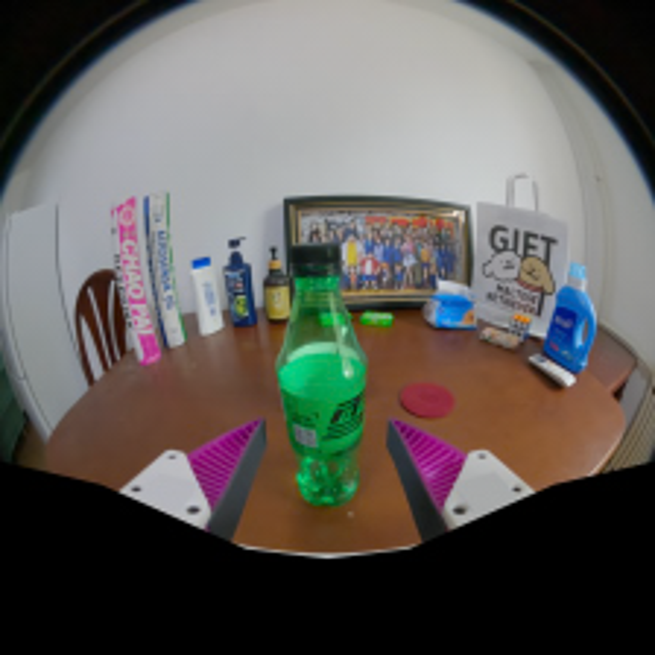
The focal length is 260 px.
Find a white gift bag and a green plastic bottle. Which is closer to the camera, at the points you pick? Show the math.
White gift bag: at (519, 255), depth ≈ 53.3 cm
Green plastic bottle: at (323, 364), depth ≈ 15.4 cm
Compare the depths: 15.4 < 53.3
Closer to the camera: green plastic bottle
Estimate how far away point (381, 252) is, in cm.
74.6
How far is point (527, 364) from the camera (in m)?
0.43
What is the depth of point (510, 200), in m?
0.51
